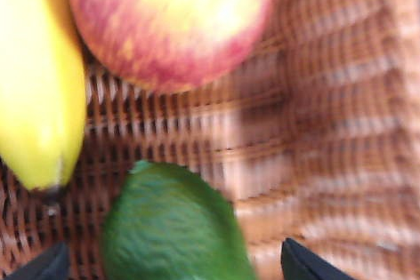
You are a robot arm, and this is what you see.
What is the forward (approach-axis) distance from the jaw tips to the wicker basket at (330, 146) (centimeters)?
5.2 cm more.
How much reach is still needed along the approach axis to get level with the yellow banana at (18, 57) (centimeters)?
It's 3.6 cm.
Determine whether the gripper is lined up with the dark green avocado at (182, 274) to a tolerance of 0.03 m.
yes
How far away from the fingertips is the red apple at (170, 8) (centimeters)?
7.3 cm in a straight line.
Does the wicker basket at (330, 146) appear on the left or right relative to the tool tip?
The answer is right.
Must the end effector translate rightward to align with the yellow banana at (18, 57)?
no
